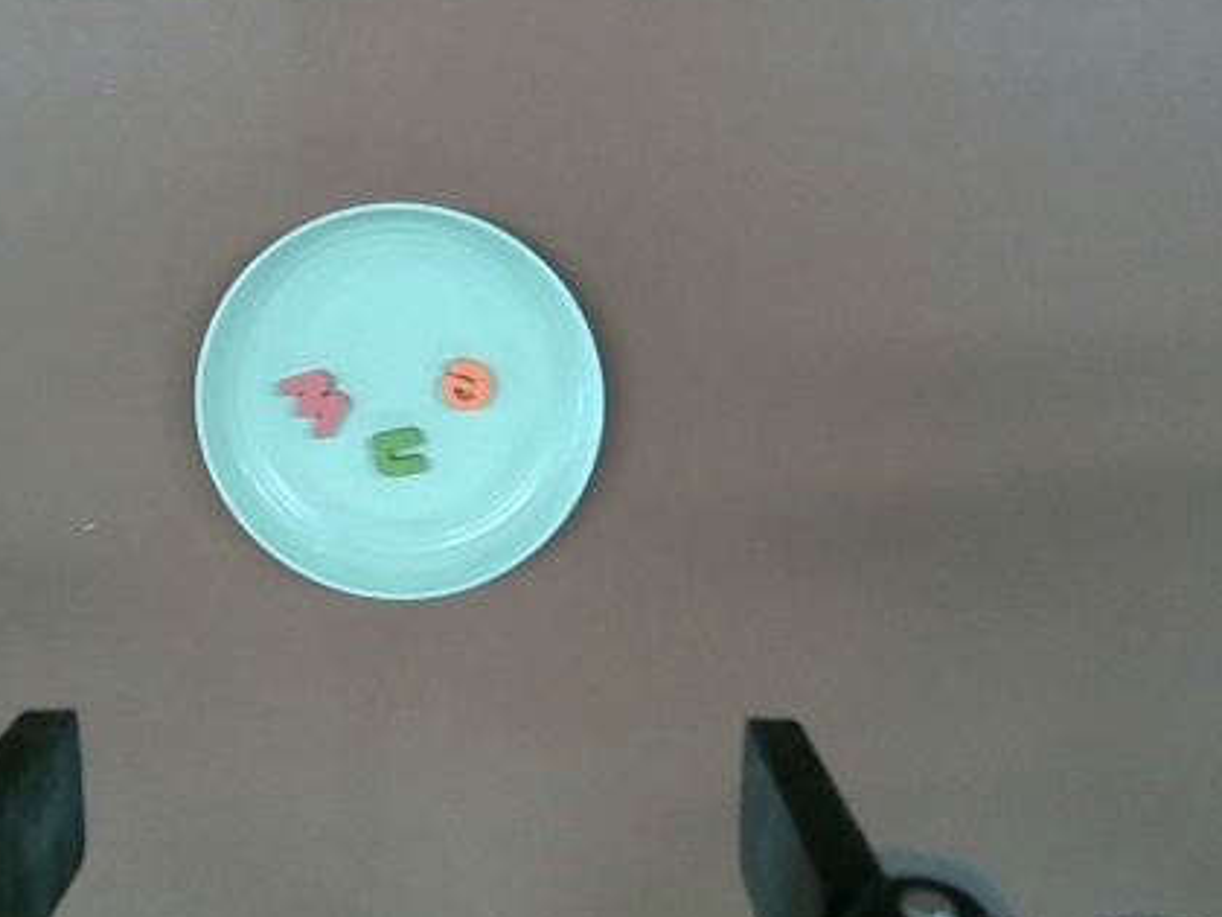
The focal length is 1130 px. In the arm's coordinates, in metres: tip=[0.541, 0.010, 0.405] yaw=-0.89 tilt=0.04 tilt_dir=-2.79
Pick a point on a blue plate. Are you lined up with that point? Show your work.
Blue plate: at (402, 473)
Spot straight below the gripper: (476, 329)
Offset right in the image ≈ -0.038 m
Offset up in the image ≈ -0.074 m
Image right, in the arm's axes = (cos(yaw), sin(yaw)) = (cos(-0.89), sin(-0.89)) = (0.629, -0.777)
Image up, in the arm's axes = (-sin(yaw), cos(yaw)) = (0.777, 0.629)
Move = offset right * image right + offset up * image up = -0.038 * (0.629, -0.777) + (-0.074) * (0.777, 0.629) = (-0.081, -0.017) m
Target = tip + move = (0.541, 0.010) + (-0.081, -0.017) = (0.460, -0.007) m
Length of the move = sqrt((-0.081)^2 + (-0.017)^2) = 0.083 m
Lined up (within 0.02 m)? 0.083 >= 0.02, so no
